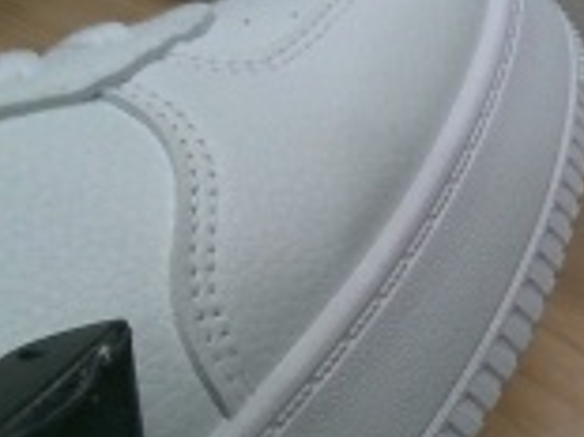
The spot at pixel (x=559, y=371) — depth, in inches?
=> 7.5 in
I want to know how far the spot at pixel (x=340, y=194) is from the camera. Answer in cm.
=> 13.2 cm
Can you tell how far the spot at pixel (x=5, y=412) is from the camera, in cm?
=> 7.3 cm
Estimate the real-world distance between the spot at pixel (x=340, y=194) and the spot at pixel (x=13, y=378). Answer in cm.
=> 6.4 cm
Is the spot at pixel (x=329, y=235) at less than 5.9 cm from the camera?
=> no
